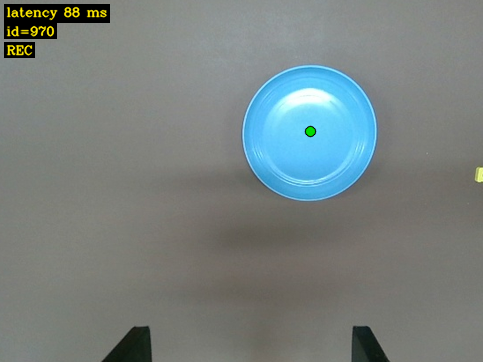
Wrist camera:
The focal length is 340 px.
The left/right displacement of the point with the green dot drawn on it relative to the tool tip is 0.065 metres to the right.
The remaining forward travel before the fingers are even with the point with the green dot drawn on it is 0.368 metres.
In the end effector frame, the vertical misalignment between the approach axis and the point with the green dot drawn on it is 0.141 metres up.
